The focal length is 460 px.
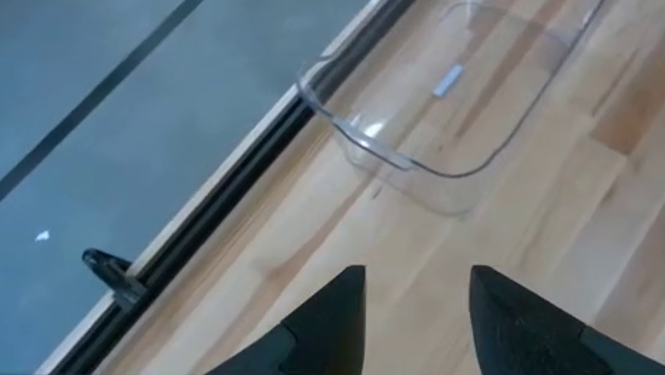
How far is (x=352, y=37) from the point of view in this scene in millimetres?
495

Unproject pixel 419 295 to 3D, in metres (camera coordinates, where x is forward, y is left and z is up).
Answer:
(0.382, -0.074, -0.092)

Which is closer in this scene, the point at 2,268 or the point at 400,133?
the point at 400,133

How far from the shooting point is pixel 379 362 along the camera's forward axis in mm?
368

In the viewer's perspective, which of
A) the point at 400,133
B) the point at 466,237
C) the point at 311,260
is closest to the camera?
the point at 466,237

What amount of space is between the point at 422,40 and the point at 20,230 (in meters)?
1.79

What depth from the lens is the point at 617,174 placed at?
0.38 m

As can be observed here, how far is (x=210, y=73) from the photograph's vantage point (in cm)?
188.1

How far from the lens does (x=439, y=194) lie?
415 mm

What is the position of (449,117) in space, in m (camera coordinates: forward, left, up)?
(0.446, -0.115, 0.068)

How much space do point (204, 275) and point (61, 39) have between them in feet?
6.95

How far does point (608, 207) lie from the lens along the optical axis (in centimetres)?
37.3

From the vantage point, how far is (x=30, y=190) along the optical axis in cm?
183.8

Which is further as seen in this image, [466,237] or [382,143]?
[382,143]

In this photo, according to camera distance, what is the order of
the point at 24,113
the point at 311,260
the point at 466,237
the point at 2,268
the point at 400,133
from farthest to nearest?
the point at 24,113 > the point at 2,268 > the point at 400,133 > the point at 311,260 > the point at 466,237

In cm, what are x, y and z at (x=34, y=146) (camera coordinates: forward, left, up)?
(192.6, 115.0, 15.8)

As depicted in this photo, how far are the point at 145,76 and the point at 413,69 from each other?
1.71 m

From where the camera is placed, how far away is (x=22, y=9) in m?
2.27

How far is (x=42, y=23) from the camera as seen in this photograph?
2206 mm

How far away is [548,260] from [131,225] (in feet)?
5.13

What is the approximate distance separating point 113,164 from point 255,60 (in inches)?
25.86

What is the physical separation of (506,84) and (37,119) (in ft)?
6.71

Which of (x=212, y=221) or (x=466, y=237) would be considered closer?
(x=466, y=237)
